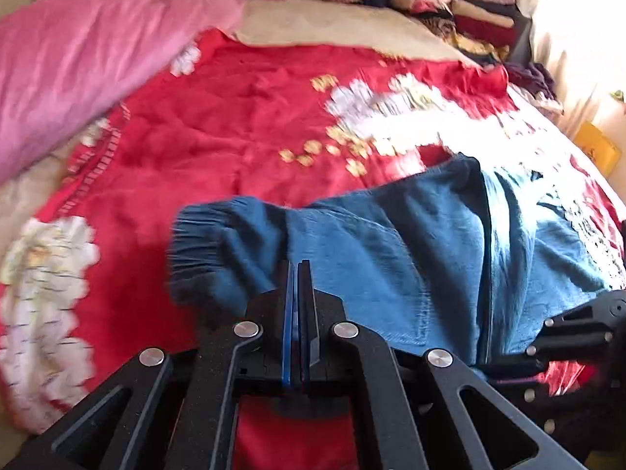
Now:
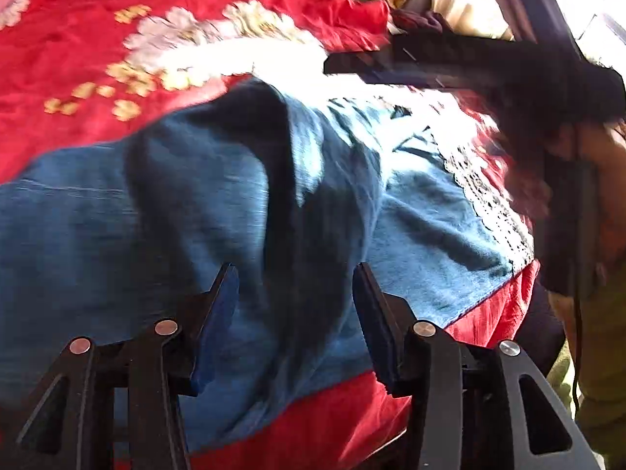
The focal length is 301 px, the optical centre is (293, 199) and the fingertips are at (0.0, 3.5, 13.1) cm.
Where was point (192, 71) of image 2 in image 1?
[393, 140]
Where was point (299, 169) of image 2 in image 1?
[493, 220]
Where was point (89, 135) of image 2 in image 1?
[335, 185]
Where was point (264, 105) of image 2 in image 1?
[473, 174]
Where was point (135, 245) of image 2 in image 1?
[409, 266]
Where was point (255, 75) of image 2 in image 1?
[444, 146]
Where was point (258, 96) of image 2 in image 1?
[471, 167]
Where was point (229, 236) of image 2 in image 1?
[467, 266]
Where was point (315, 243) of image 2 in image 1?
[509, 272]
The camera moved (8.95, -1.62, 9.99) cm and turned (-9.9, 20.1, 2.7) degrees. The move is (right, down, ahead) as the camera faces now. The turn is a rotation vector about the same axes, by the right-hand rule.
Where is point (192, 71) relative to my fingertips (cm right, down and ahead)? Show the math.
Same point in image 1: (393, 140)
Lens distortion: too large to triangulate
Depth by eye ≈ 25.4 cm
Right of the camera ≈ -9.5 cm
Down from the camera ≈ -12.0 cm
Offset = (right, down, depth) - fingertips = (-9.5, -12.0, 25.4) - (0.0, 3.5, 13.1) = (-9.5, -15.5, 12.3) cm
Between the fingers? no
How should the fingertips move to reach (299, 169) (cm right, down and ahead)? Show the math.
Same point in image 1: (493, 220)
Lens distortion: too large to triangulate
Depth by eye ≈ 17.3 cm
Right of the camera = (x - centre x) × depth / focal length = (299 - 293) × 17.3 / 301 = 0.3 cm
Down from the camera = (y - centre y) × depth / focal length = (169 - 199) × 17.3 / 301 = -1.7 cm
Offset = (right, down, depth) - fingertips = (0.3, -1.7, 17.3) - (0.0, 3.5, 13.1) = (0.3, -5.2, 4.2) cm
Between the fingers? no
